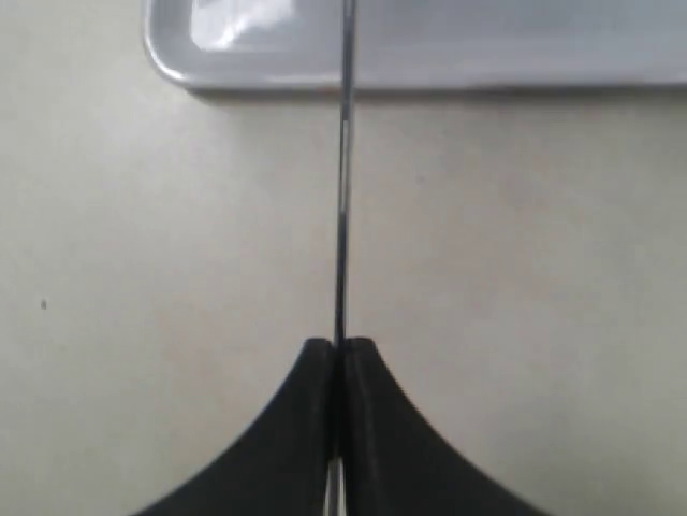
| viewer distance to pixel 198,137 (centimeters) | 23.5 |
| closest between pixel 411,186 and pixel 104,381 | pixel 411,186 |
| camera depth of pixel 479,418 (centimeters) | 17.9 |
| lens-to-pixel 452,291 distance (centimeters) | 18.8 |
